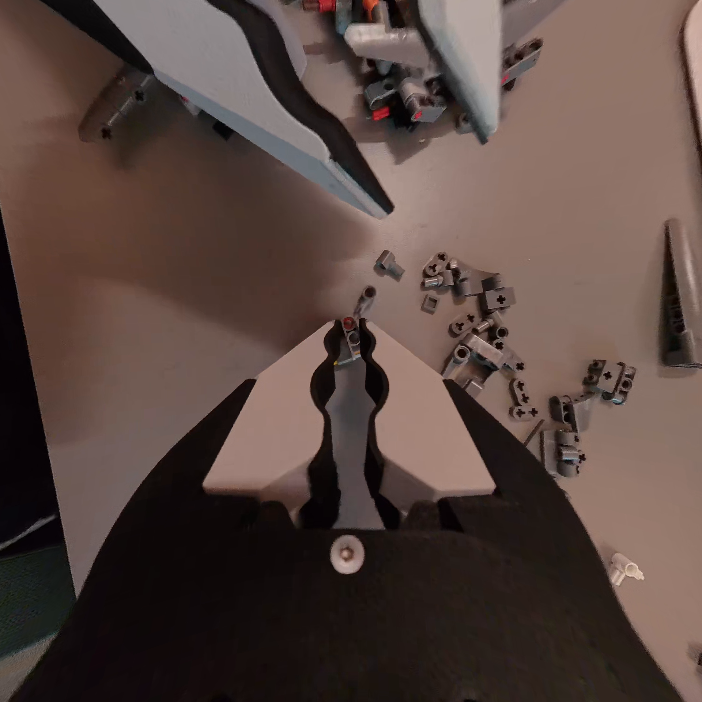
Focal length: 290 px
Could you estimate how far the short grey tube at (365, 300) is from the camera?
[A] 0.252m [B] 0.155m [C] 0.408m
[B]
Find the distance between the dark tapered panel at (678, 304) and the camera.
[A] 0.110m [B] 0.250m [C] 0.166m
[C]
Work out how far the point at (674, 115) is from the camera's viewpoint.
[A] 0.175m [B] 0.358m [C] 1.504m [D] 0.734m
[A]
For this image, is the red pin at (349, 323) less than 0.1m away from the camera?
[A] Yes [B] No
[B]
From where the camera stands, is the assembly at (402, 57) or the point at (531, 356) closer?
[A] the point at (531, 356) [B] the assembly at (402, 57)
[B]
what is distance of the tabletop at (190, 265) to the camera
[A] 0.090m [B] 0.154m [C] 0.053m
[B]
What is the direct line distance between the short grey tube at (365, 300) and the point at (674, 115)?
[A] 0.353m [B] 0.577m [C] 0.216m [D] 0.943m
[C]
What's the range from the camera to the point at (676, 478)?
[A] 0.742m [B] 0.455m [C] 0.280m [D] 0.172m
[D]
